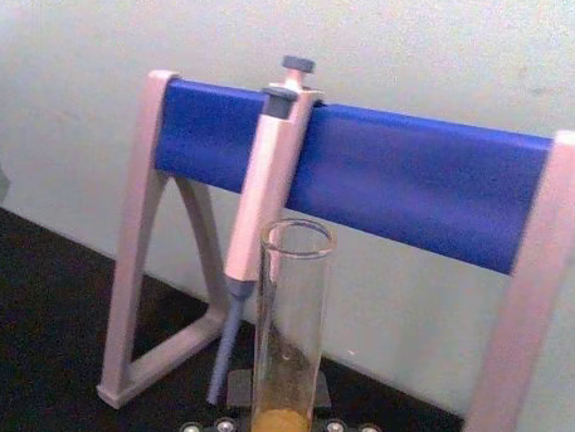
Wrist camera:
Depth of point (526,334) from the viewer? Roughly 24.5 centimetres.
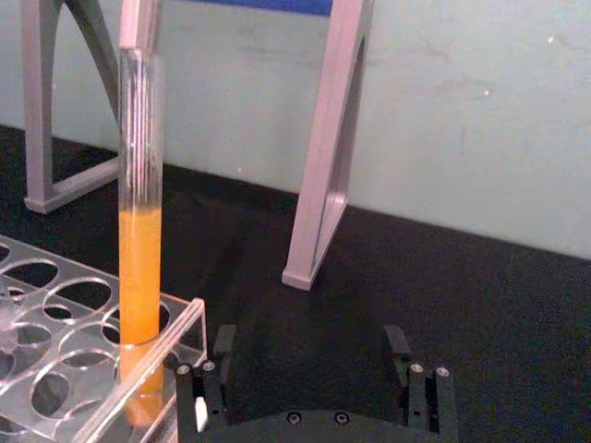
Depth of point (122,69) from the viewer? Roughly 13.8 centimetres.
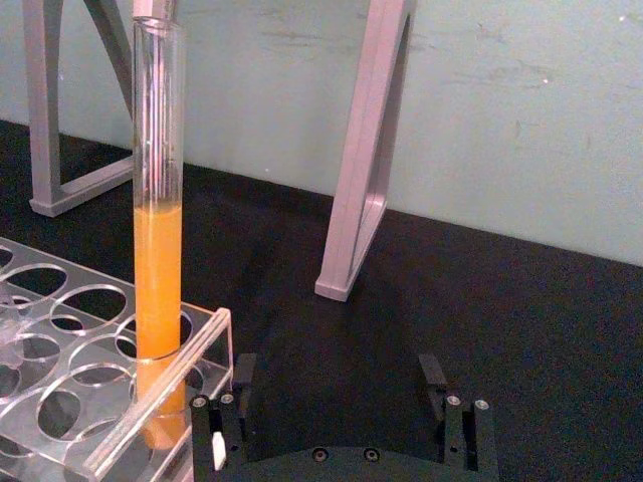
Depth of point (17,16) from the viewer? Roughly 48.7 centimetres.
